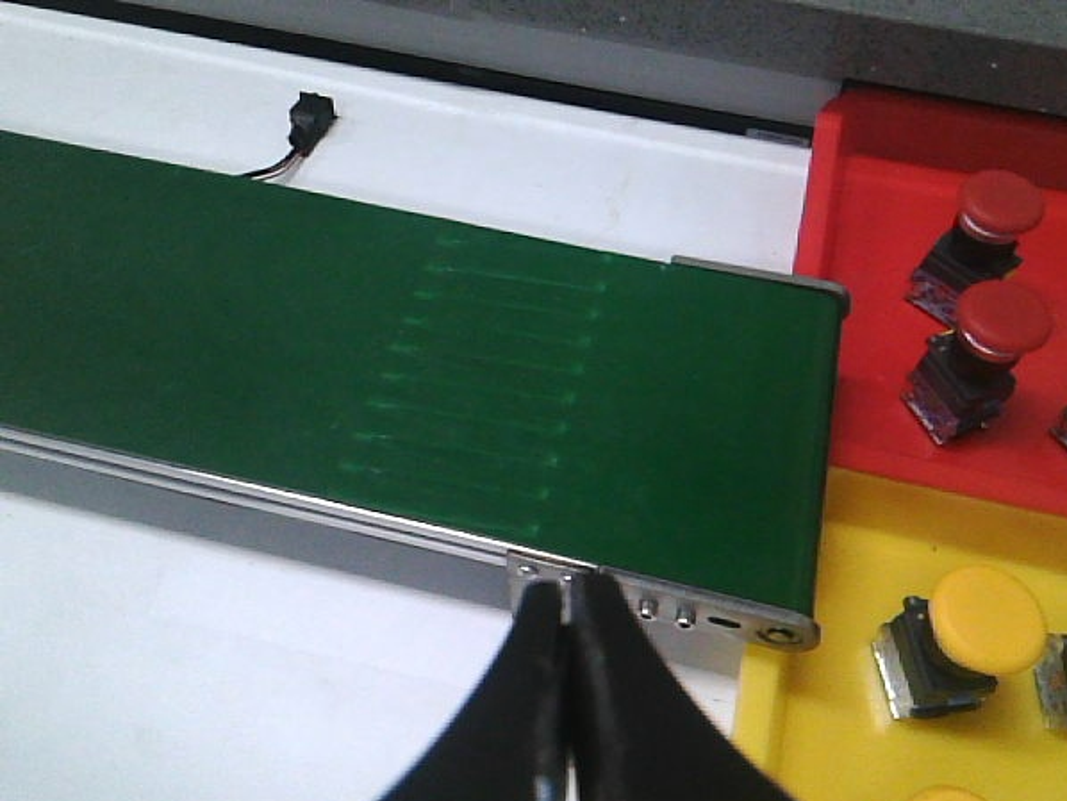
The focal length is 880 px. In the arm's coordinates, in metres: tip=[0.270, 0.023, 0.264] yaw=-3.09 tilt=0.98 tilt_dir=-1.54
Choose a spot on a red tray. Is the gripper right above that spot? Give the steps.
Red tray: pixel (875, 214)
Going straight down, the gripper lands: below the picture
Error right in the picture ≈ 0.173 m
Error up in the picture ≈ 0.334 m
Picture right, in the arm's axes = (cos(yaw), sin(yaw)) = (cos(-3.09), sin(-3.09)) = (-0.999, -0.052)
Picture up, in the arm's axes = (-sin(yaw), cos(yaw)) = (0.052, -0.999)
Move = error right · picture right + error up · picture up = 0.173 · (-0.999, -0.052) + 0.334 · (0.052, -0.999) = (-0.155, -0.343) m
New position = tip + move = (0.270, 0.023) + (-0.155, -0.343) = (0.115, -0.320) m
Distance to move = √((-0.155)² + (-0.343)²) = 0.376 m
Lined up (within 0.02 m)? 0.376 ≥ 0.02, so no
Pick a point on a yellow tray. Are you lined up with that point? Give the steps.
Yellow tray: pixel (839, 716)
Going straight down, the gripper lands: below the picture
Error right in the picture ≈ 0.105 m
Error up in the picture ≈ 0.062 m
Picture right, in the arm's axes = (cos(yaw), sin(yaw)) = (cos(-3.09), sin(-3.09)) = (-0.999, -0.052)
Picture up, in the arm's axes = (-sin(yaw), cos(yaw)) = (0.052, -0.999)
Move = error right · picture right + error up · picture up = 0.105 · (-0.999, -0.052) + 0.062 · (0.052, -0.999) = (-0.102, -0.067) m
New position = tip + move = (0.270, 0.023) + (-0.102, -0.067) = (0.168, -0.044) m
Distance to move = √((-0.102)² + (-0.067)²) = 0.122 m
Lined up (within 0.02 m)? 0.122 ≥ 0.02, so no
